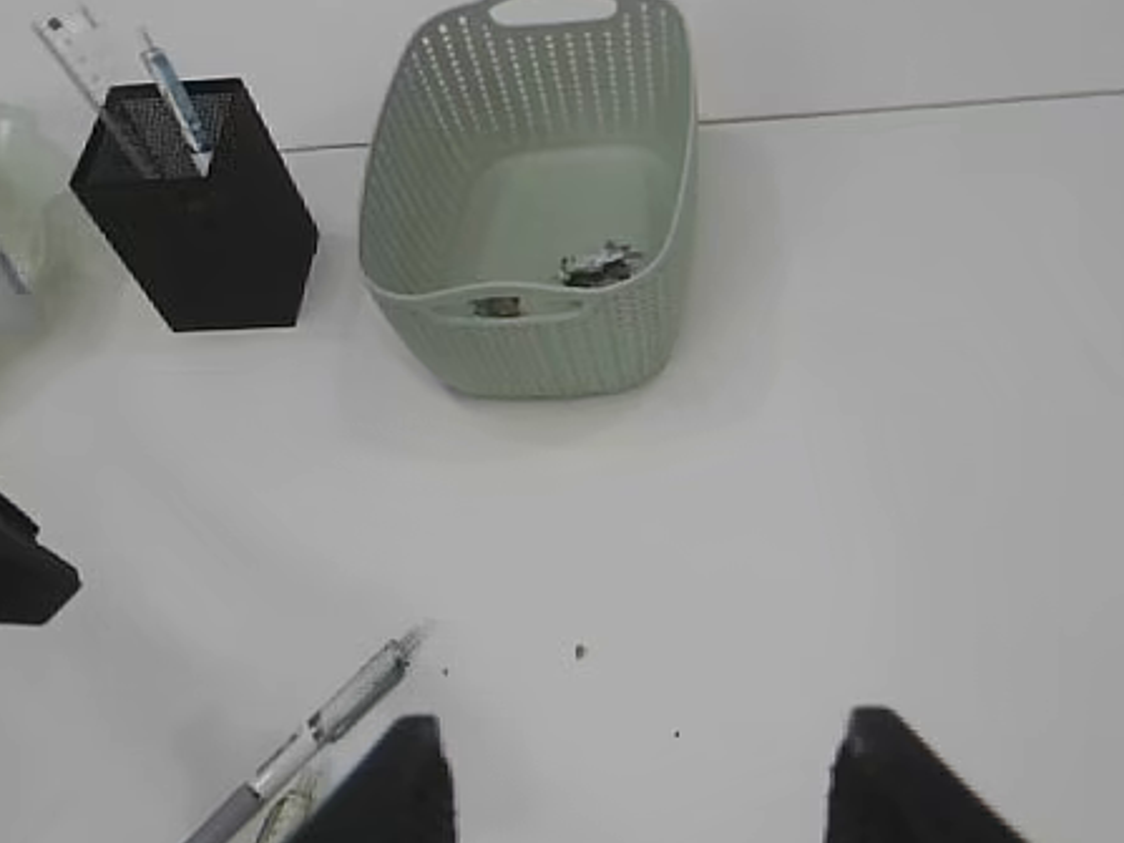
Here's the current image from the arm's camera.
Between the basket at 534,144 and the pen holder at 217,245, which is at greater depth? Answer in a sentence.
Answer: Of the pair the basket at 534,144 and the pen holder at 217,245, the one farther out is the basket.
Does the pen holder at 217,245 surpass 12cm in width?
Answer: Nope
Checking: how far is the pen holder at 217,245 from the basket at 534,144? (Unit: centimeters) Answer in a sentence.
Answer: As the crow flies, the pen holder at 217,245 to the basket at 534,144 is 19.3cm.
